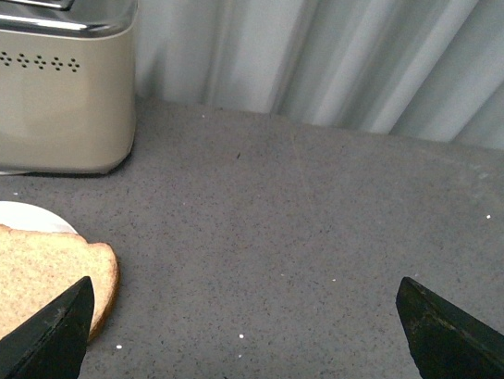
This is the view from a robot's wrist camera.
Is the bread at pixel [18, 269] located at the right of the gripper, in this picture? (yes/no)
no
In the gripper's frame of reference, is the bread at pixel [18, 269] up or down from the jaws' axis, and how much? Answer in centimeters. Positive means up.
-13.5
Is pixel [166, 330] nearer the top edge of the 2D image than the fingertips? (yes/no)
no
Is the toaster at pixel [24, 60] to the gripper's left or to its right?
left
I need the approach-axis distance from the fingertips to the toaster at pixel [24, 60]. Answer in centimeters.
24.5
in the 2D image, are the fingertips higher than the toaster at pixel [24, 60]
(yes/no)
no
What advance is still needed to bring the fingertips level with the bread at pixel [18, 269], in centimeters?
16.8
